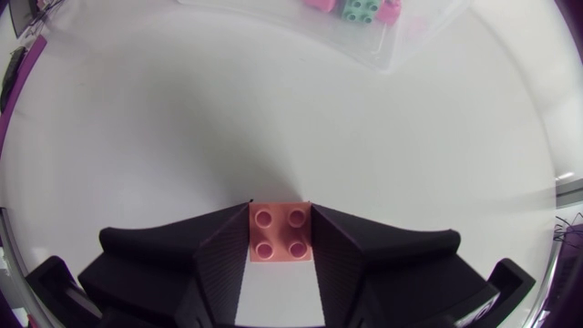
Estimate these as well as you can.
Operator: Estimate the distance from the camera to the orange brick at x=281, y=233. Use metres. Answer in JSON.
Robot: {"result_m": 0.102}
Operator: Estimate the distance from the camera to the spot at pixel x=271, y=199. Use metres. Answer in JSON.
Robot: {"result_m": 0.120}
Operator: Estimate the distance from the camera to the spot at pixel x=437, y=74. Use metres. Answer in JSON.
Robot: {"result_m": 0.155}
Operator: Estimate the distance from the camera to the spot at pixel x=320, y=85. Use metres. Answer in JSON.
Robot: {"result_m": 0.141}
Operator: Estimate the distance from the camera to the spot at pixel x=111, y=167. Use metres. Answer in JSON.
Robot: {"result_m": 0.118}
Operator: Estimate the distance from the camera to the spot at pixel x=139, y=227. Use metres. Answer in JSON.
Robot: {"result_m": 0.110}
